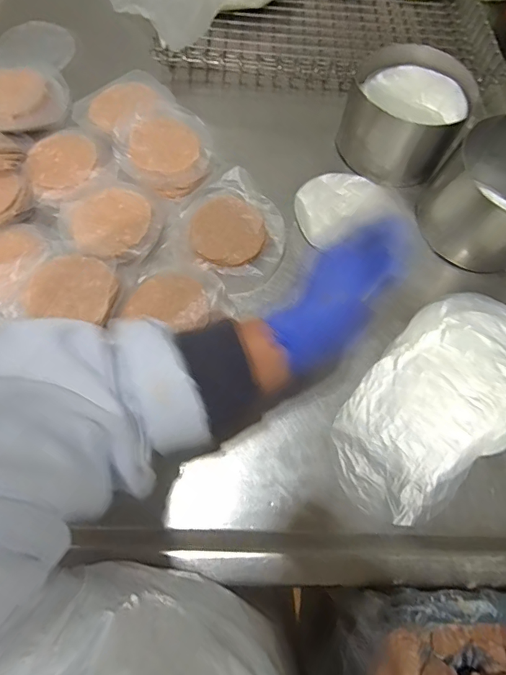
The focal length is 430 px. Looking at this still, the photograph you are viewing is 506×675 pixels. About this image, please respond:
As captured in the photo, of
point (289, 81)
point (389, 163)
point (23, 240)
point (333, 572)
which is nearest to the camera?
point (333, 572)

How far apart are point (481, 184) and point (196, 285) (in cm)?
39.6

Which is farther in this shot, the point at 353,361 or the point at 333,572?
the point at 353,361

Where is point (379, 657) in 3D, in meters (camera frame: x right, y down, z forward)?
(0.139, 0.348, 0.515)

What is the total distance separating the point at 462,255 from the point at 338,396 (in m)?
0.234

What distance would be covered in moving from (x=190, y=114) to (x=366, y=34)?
363 millimetres

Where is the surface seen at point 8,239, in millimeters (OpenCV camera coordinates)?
(-273, -111, 474)

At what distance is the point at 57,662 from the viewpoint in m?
0.163

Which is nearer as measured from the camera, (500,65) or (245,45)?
(500,65)

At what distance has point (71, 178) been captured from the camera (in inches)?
19.95

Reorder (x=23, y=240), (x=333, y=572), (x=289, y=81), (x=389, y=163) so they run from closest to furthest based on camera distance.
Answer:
1. (x=333, y=572)
2. (x=23, y=240)
3. (x=389, y=163)
4. (x=289, y=81)

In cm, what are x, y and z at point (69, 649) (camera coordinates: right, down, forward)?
(-6.6, 11.1, 16.9)

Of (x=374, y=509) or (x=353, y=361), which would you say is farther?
(x=353, y=361)

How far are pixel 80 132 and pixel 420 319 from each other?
0.479m

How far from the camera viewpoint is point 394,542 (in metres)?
0.403

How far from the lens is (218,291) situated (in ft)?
1.544

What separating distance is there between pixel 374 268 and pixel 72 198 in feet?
1.181

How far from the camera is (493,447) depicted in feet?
1.402

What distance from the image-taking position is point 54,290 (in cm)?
45.1

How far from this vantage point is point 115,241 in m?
0.477

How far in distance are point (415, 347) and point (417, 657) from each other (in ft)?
1.235

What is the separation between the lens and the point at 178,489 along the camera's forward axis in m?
0.429

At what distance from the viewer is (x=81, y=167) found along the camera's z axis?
1.676 ft
